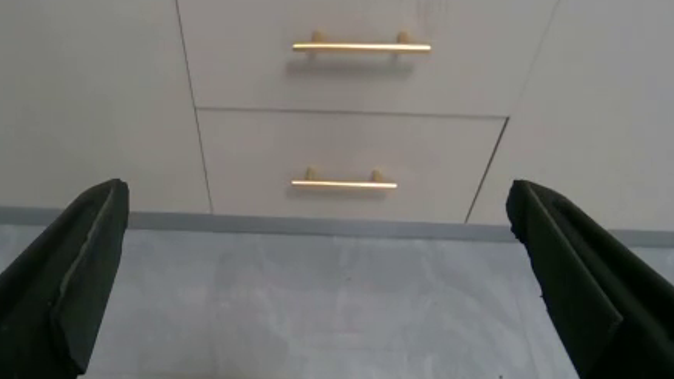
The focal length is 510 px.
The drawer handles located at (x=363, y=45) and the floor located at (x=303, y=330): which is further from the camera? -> The floor.
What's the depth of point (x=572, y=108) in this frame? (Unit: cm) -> 69.6 cm.
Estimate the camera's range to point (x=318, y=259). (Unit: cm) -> 83.3 cm.
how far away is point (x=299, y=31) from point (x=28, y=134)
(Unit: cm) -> 42.1 cm.
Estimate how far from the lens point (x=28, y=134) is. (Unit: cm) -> 67.9 cm.
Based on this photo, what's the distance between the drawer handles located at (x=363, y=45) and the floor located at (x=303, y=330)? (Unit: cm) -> 41.5 cm.
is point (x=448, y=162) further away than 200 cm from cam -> No.
